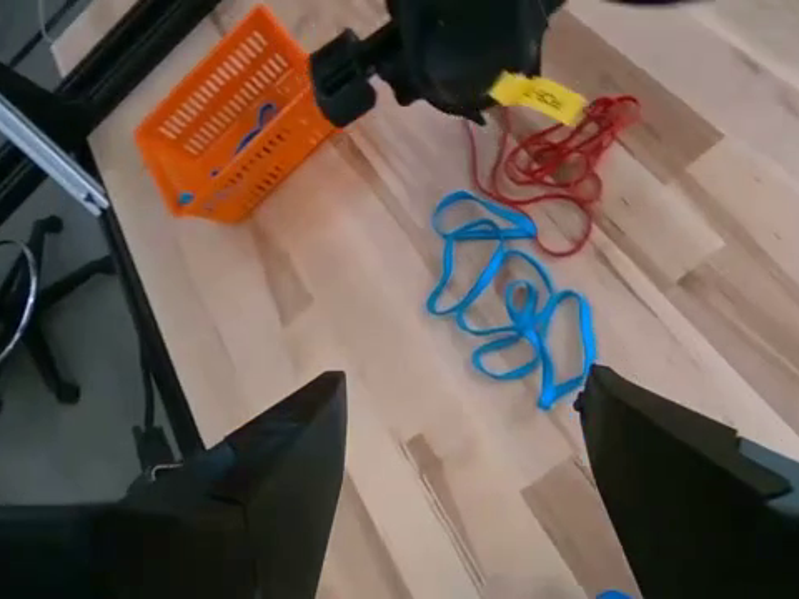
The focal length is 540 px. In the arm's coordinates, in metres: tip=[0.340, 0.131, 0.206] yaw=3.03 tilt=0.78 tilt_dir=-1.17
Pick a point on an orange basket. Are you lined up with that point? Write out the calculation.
Orange basket: pixel (237, 125)
Going straight down, the gripper lands at: (612, 439)
Gap right in the picture ≈ -0.283 m
Gap up in the picture ≈ 0.271 m
Picture right, in the arm's axes = (cos(yaw), sin(yaw)) = (cos(3.03), sin(3.03)) = (-0.994, 0.111)
Picture up, in the arm's axes = (-sin(yaw), cos(yaw)) = (-0.111, -0.994)
Move = gap right · picture right + gap up · picture up = -0.283 · (-0.994, 0.111) + 0.271 · (-0.111, -0.994) = (0.251, -0.301) m
New position = tip + move = (0.340, 0.131) + (0.251, -0.301) = (0.591, -0.170) m
Length of the move = √(0.251² + (-0.301)²) = 0.392 m
Lined up (within 0.02 m)? 0.392 ≥ 0.02, so no
